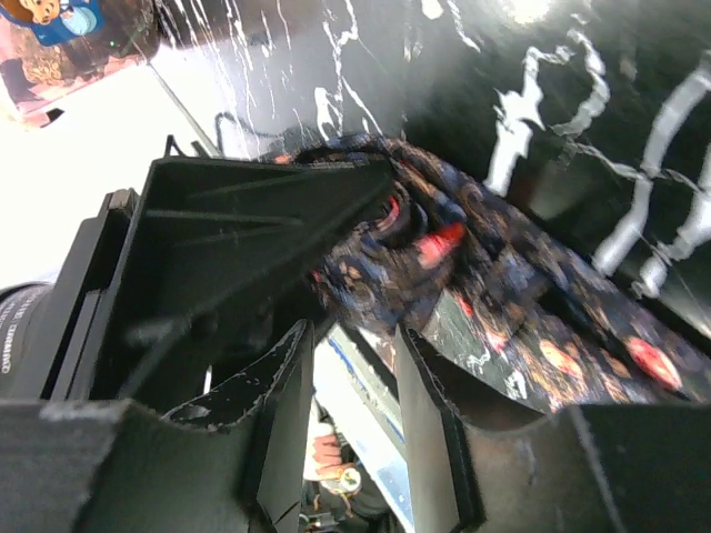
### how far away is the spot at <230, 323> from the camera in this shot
The camera is 126 millimetres from the spot at <230, 323>.

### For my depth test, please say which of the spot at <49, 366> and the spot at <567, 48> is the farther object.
the spot at <49, 366>

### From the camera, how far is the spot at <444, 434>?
It's roughly 65 millimetres from the lens.

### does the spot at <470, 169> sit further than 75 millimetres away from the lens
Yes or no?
yes

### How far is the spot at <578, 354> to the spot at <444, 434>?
I get 73 millimetres.

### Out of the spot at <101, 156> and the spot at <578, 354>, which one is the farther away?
The spot at <101, 156> is the more distant one.

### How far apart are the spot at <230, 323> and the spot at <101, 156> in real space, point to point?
Just about 778 millimetres.

